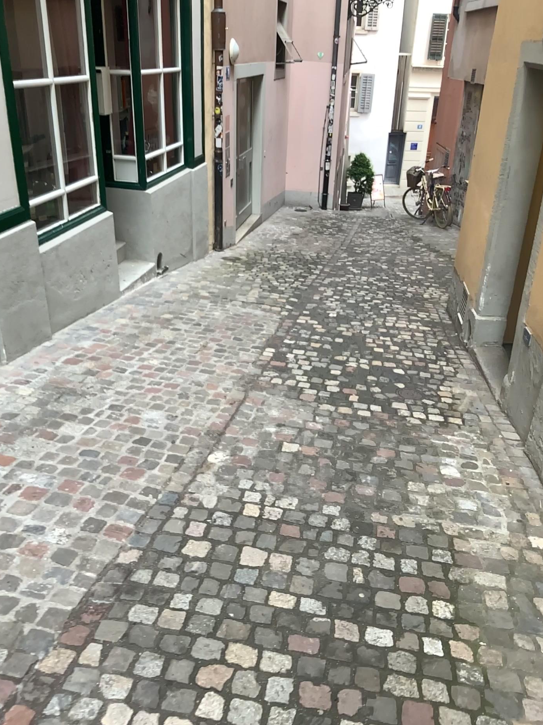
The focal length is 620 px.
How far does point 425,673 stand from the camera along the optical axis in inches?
76.6

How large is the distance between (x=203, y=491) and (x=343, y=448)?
33.4 inches

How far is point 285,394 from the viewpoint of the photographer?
3.86m

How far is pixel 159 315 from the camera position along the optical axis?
4.89m

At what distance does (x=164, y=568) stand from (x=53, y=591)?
0.39 m

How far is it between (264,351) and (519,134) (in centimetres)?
228

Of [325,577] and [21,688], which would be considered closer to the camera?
[21,688]

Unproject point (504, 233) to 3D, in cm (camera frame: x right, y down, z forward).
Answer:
(169, -93, 452)

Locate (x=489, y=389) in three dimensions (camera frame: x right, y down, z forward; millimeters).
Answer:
(1457, 178, 4168)

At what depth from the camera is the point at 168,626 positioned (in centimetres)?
206

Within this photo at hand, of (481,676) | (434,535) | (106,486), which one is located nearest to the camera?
(481,676)

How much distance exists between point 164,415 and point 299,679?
6.10ft

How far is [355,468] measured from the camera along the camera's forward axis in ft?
10.2

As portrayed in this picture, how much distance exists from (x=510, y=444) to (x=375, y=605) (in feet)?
5.26

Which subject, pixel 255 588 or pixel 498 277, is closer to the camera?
pixel 255 588

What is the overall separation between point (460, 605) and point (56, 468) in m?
1.82

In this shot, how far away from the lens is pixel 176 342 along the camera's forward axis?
448cm

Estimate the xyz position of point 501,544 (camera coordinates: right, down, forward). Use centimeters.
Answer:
(95, 75, 259)

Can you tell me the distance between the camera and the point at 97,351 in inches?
166

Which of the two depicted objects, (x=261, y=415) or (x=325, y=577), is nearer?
(x=325, y=577)

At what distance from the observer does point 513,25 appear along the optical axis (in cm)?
411

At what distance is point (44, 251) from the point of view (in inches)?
169

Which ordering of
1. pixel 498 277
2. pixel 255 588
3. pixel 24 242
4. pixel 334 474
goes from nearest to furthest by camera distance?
1. pixel 255 588
2. pixel 334 474
3. pixel 24 242
4. pixel 498 277
